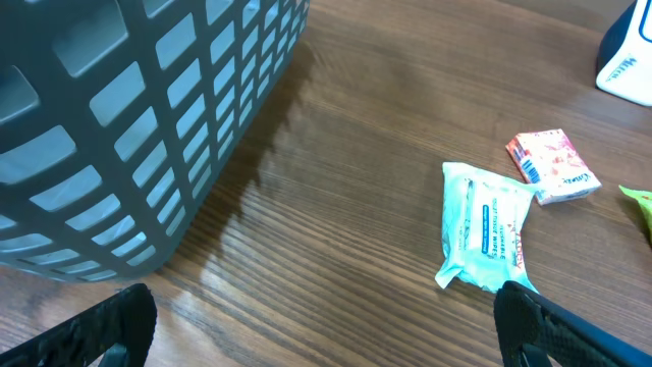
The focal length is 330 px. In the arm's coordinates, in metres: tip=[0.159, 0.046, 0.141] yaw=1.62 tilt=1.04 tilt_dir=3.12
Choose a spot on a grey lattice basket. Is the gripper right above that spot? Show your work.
Grey lattice basket: pixel (139, 77)
Where the gripper would land: (296, 357)
Error right in the image ≈ -0.073 m
Error up in the image ≈ 0.079 m
Image right, in the arm's axes = (cos(yaw), sin(yaw)) = (cos(1.62), sin(1.62)) = (-0.049, 0.999)
Image up, in the arm's axes = (-sin(yaw), cos(yaw)) = (-0.999, -0.049)
Move = error right · image right + error up · image up = -0.073 · (-0.049, 0.999) + 0.079 · (-0.999, -0.049) = (-0.075, -0.077) m
New position = tip + move = (0.159, 0.046) + (-0.075, -0.077) = (0.084, -0.031) m
Length of the move = √((-0.075)² + (-0.077)²) = 0.107 m
Lined up (within 0.02 m)? 0.107 ≥ 0.02, so no
